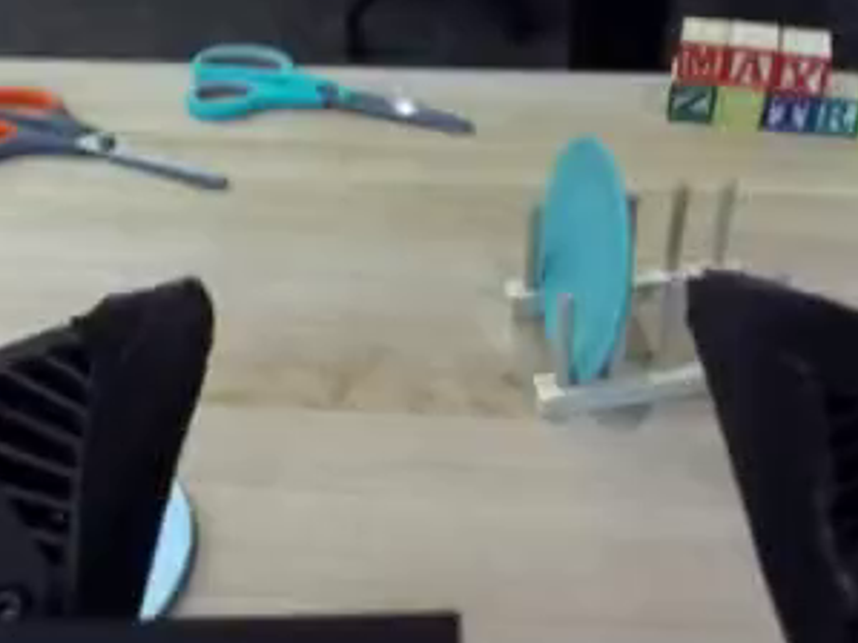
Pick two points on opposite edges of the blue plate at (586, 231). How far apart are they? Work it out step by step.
Actual size ~ 11.0 cm
Edge pixels: (586, 139), (586, 380)
Size in pixels = 380 - 139 = 241 px
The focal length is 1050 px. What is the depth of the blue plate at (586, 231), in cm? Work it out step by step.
Distance from the camera = focal length * actual size / size in pixels = 1050 * 11.0 / 241 = 47.9 cm
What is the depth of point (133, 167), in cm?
66.0
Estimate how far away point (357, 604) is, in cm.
42.9
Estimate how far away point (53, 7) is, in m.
2.724
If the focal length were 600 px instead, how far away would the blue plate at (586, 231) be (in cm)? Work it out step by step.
Distance from the camera = focal length * actual size / size in pixels = 600 * 11.0 / 241 = 27.4 cm
